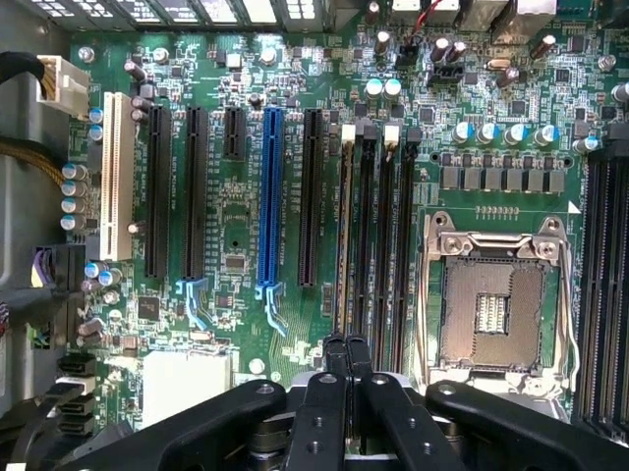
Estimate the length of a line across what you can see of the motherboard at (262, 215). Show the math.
Actual size ≈ 27.0 cm
Edge pixels: (63, 220), (584, 209)
Size in the image = sqrt((584 - 63)^2 + (220 - 209)^2) = 521 px
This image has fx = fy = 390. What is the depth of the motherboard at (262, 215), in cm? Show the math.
Distance from the camera = focal length * actual size / size in the image = 390 * 27.0 / 521 = 20.2 cm
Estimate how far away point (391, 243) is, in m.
0.198
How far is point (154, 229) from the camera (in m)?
0.200
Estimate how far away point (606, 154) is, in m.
0.180
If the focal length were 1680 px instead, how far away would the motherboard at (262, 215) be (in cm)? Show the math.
Distance from the camera = focal length * actual size / size in the image = 1680 * 27.0 / 521 = 87.1 cm
